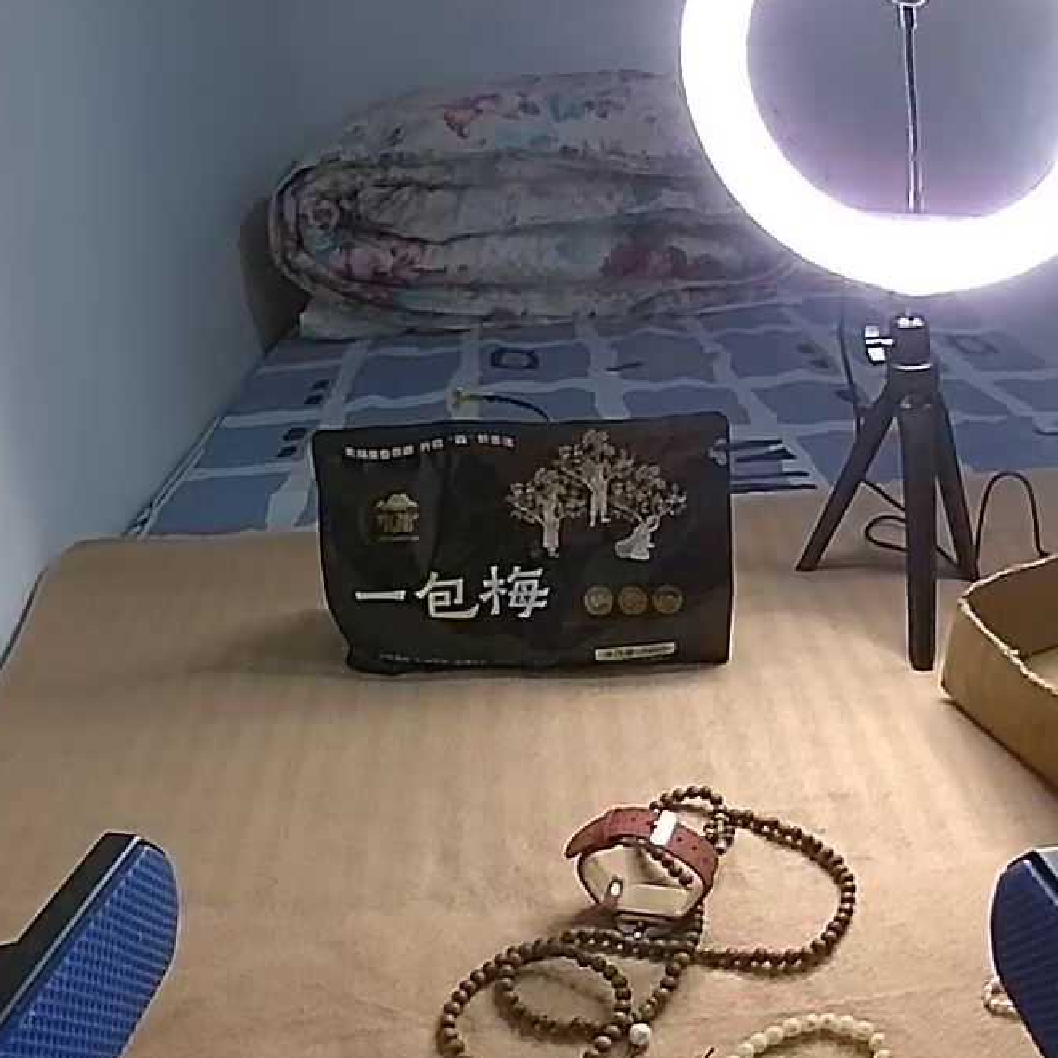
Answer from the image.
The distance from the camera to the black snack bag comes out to 21.7 inches.
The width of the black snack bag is 5.5 inches.
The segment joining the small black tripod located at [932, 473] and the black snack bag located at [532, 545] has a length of 9.4 inches.
